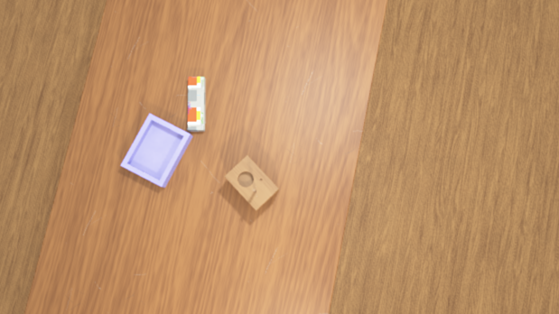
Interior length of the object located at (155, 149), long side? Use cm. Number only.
9

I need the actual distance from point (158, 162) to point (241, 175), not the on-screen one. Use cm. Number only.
16

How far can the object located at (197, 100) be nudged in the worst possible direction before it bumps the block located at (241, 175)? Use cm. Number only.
10

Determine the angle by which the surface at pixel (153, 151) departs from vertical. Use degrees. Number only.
90

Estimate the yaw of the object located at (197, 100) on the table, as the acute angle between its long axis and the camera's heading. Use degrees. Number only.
3

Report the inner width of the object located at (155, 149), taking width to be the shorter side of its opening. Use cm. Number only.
7

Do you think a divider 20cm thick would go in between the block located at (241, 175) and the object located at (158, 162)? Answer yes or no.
No

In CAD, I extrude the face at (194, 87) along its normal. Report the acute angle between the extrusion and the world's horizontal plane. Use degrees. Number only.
90

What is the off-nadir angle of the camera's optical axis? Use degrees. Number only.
8

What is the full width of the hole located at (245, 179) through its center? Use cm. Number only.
3

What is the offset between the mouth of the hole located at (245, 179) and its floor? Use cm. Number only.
1

